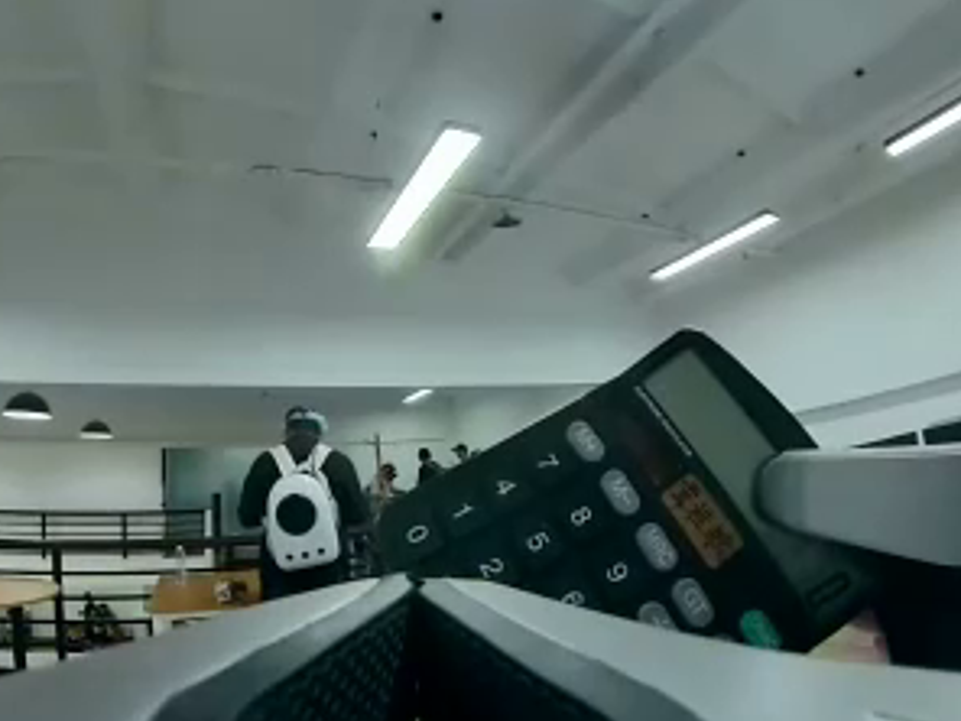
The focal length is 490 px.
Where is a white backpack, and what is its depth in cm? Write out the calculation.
Pixel: (300, 527)
Edge pixels: (301, 462), (301, 569)
Size in the image = 569 - 462 = 107 px
Physical size ≈ 47.6 cm
Depth = focal length × physical size / size in the image = 490 × 47.6 / 107 = 218.0 cm
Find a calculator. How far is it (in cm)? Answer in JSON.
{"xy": [624, 505], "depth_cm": 14.2}
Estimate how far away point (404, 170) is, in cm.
358.7
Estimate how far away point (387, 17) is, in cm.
235.4
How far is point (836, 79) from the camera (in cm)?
242.7
